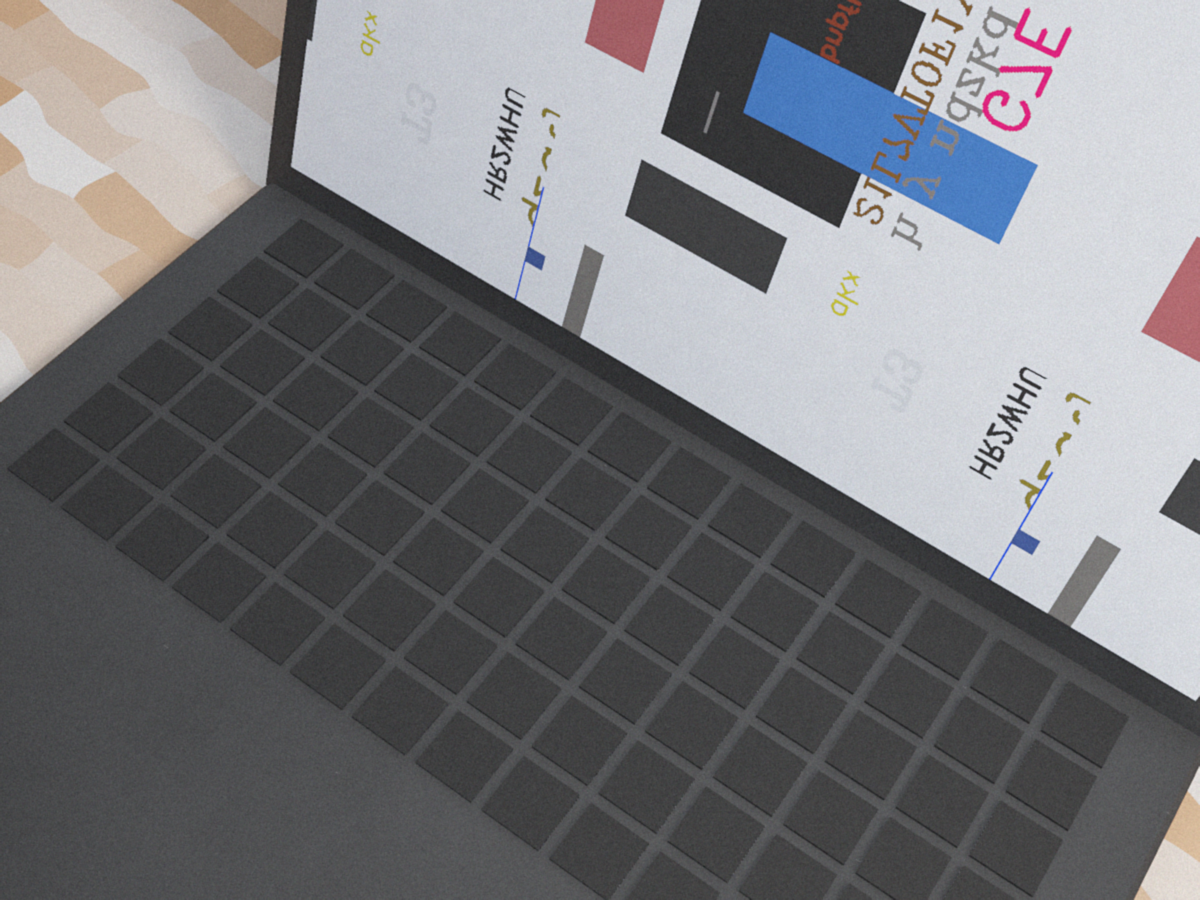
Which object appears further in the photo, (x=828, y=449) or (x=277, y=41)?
(x=277, y=41)

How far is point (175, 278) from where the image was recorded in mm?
419

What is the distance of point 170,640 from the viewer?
13.96 inches

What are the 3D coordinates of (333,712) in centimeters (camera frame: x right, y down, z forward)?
(-6.2, 6.1, 34.7)

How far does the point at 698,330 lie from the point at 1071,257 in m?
0.099

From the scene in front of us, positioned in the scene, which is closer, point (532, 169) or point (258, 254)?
point (532, 169)

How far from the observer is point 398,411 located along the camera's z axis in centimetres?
39.7

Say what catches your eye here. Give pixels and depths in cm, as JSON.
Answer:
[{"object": "laptop", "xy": [635, 472], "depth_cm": 39.0}]

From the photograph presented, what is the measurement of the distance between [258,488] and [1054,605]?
201mm

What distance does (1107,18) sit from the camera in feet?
0.967

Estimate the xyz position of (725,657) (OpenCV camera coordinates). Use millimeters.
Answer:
(30, 50, 360)

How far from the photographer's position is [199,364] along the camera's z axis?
15.77 inches

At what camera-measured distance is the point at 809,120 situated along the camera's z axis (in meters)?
0.339

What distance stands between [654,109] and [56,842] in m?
0.217

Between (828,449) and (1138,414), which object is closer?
(1138,414)

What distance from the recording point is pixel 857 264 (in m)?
0.349

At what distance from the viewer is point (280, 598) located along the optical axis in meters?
0.362

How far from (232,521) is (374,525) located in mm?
36
